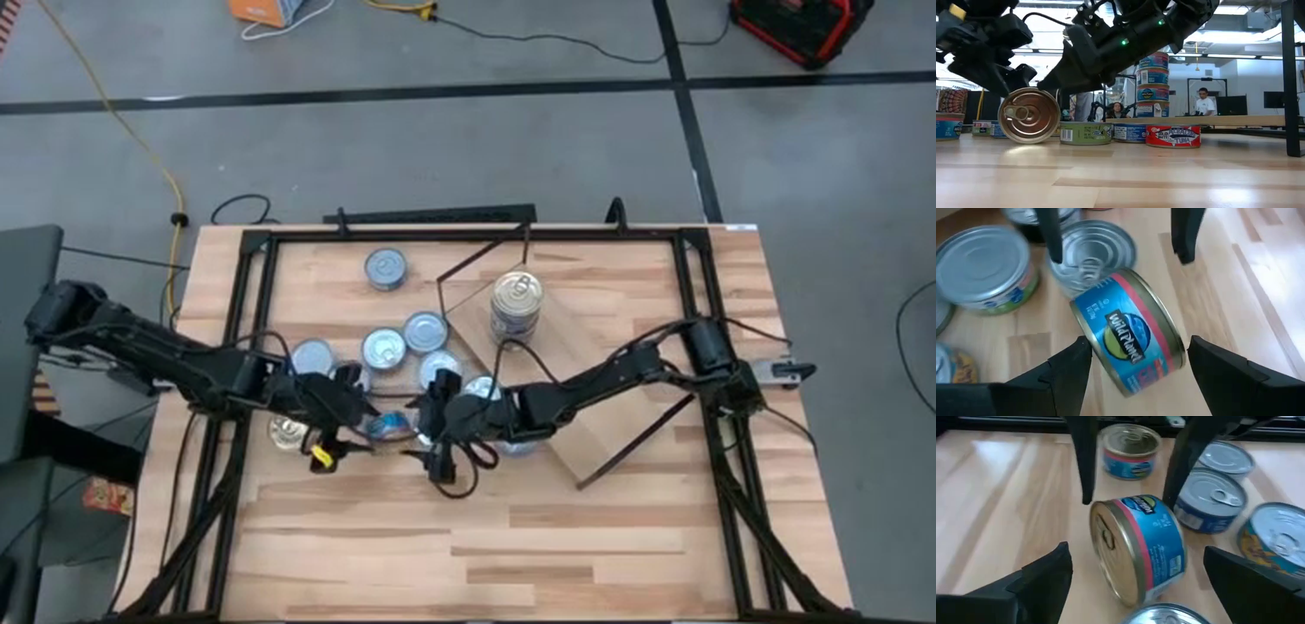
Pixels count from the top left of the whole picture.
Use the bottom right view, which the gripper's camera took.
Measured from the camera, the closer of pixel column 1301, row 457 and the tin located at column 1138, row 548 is the tin located at column 1138, row 548.
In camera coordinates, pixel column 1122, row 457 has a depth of 26.1 centimeters.
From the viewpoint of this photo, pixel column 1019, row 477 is 27.8 centimeters away.
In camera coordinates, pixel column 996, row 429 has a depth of 35.8 centimeters.
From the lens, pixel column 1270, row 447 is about 37.8 centimeters away.
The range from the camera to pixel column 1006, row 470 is 28.7 centimeters.
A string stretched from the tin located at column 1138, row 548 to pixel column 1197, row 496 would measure 13.6 centimeters.
